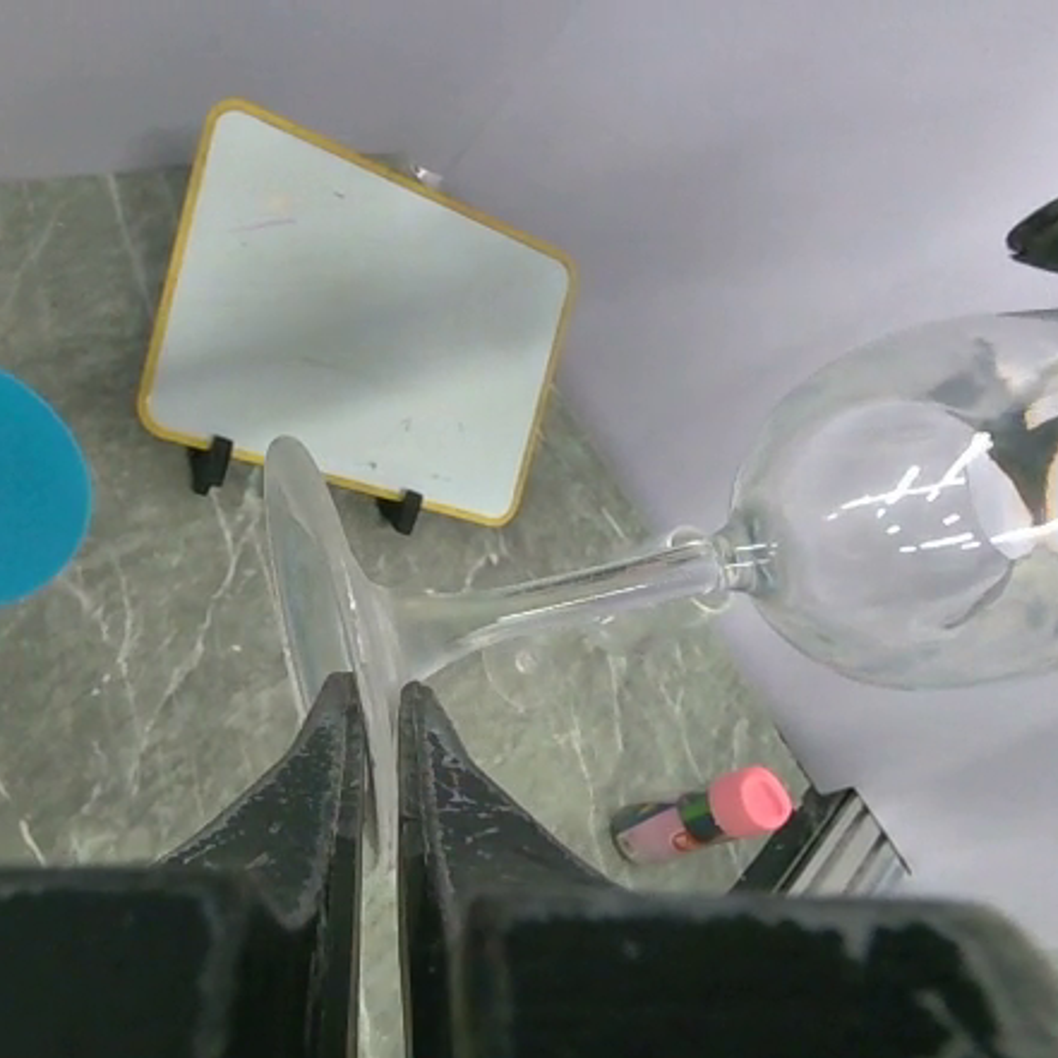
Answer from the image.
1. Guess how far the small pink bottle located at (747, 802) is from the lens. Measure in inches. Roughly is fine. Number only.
23
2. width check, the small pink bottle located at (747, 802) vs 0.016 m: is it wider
Yep.
